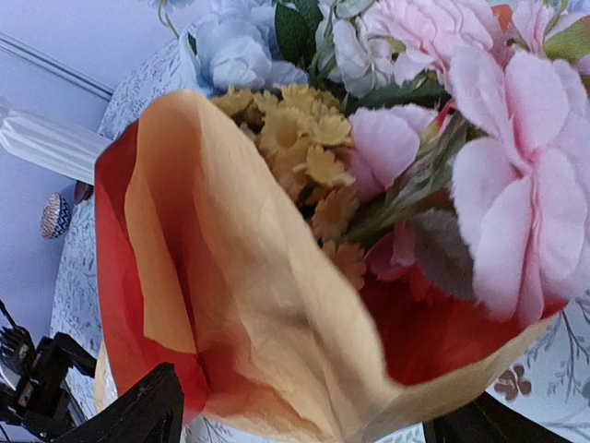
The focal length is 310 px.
[request] please estimate depth for the surface at [39, 96]
Give it in cm.
[reply] Close to 58.1 cm.
[request] What's the camera's distance to the surface at [62, 242]? Give it in cm.
[reply] It's about 64.6 cm away.
[request] Any idea how far the surface at [39, 96] is from the surface at [59, 269]? Give it in cm.
[reply] Looks like 44.9 cm.
[request] Estimate how far the surface at [115, 88] lies from the surface at [62, 242] in the physical scene. Give it in cm.
[reply] approx 44.2 cm
